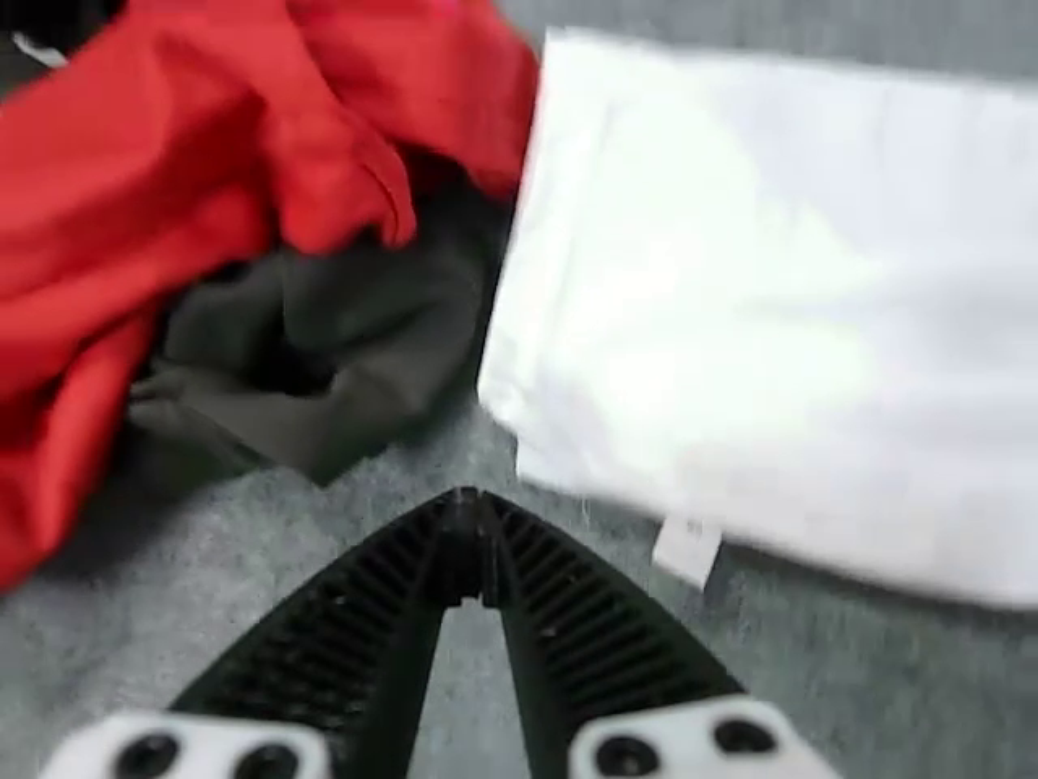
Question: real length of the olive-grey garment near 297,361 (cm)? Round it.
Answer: 10cm

